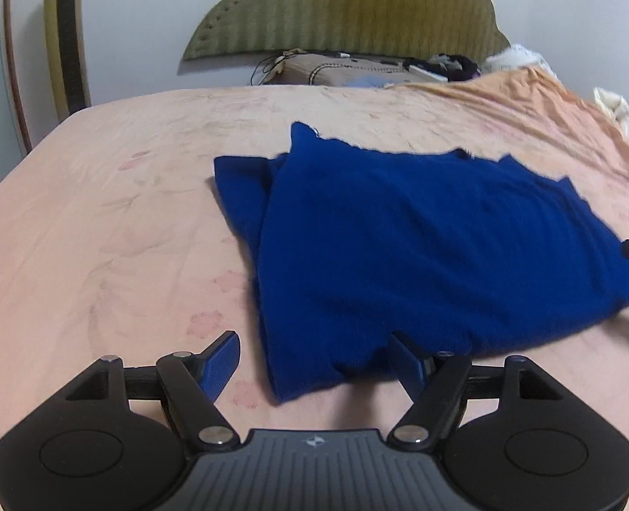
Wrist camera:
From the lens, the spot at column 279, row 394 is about 153 millimetres away.
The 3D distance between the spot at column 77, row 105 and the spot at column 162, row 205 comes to 953 millimetres.
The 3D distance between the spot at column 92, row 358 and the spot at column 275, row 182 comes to 184 millimetres.
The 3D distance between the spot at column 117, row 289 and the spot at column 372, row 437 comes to 198 millimetres.
